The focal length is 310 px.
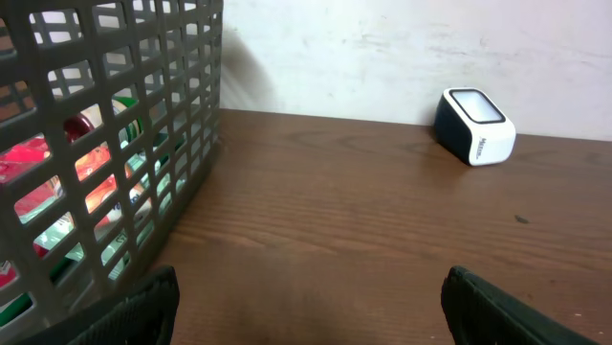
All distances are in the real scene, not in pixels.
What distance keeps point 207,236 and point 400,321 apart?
202 mm

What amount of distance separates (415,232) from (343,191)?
0.103 m

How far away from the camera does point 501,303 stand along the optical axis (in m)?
0.070

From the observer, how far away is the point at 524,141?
58.7 cm

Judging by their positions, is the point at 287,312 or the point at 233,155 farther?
the point at 233,155

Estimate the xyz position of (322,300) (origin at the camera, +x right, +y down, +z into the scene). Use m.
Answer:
(0.012, 0.111, 0.270)

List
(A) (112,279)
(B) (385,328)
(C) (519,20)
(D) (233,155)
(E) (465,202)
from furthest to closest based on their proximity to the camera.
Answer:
(C) (519,20) → (D) (233,155) → (E) (465,202) → (B) (385,328) → (A) (112,279)

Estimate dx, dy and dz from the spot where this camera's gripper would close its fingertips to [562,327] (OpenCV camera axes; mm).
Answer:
(51, -3, -35)

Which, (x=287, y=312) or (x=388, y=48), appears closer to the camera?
(x=287, y=312)

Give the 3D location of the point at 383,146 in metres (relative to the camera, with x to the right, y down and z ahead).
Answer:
(0.127, -0.045, 0.523)

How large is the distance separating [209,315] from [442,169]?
1.256 ft

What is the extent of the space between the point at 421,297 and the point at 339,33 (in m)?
0.436

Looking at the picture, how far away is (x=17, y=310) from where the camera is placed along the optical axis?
15.3cm

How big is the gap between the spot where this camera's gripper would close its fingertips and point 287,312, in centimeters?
18.4

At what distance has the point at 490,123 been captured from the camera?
0.476m

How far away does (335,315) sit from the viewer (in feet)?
0.851

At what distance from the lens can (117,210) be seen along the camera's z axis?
0.208 meters

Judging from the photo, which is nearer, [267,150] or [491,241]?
[491,241]

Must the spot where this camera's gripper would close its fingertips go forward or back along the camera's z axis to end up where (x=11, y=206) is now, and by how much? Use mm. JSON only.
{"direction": "forward", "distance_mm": 30}

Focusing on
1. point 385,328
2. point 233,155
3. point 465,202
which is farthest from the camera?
point 233,155

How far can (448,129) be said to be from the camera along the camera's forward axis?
0.514 metres

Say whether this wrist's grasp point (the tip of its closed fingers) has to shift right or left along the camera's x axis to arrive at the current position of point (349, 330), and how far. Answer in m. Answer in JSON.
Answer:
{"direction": "right", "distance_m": 0.034}

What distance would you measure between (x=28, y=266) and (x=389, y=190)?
36.6 centimetres

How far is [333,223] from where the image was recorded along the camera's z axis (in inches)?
13.97

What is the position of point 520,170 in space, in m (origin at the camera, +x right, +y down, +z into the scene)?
(0.339, -0.004, 0.493)

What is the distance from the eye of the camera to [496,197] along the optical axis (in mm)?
422

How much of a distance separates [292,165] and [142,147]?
0.253 meters
